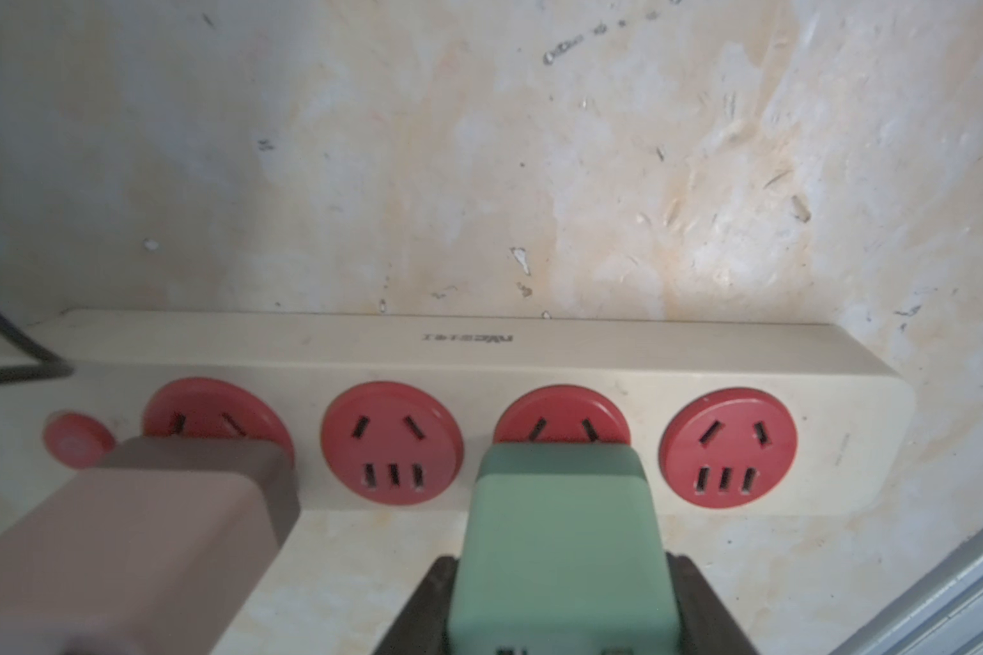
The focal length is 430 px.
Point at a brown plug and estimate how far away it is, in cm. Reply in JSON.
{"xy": [140, 528], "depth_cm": 8.6}
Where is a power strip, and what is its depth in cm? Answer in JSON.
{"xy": [584, 356], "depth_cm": 11.0}
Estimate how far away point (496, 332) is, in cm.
12.0
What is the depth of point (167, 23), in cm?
10.0
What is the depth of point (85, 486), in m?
0.093
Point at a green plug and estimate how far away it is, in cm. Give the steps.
Pixel: (562, 535)
Edges: (459, 562), (666, 562)
Apparent size = 666 - 459 = 207 px
Physical size: about 3.8 cm
Depth = focal length * physical size / apparent size = 430 * 3.8 / 207 = 7.9 cm
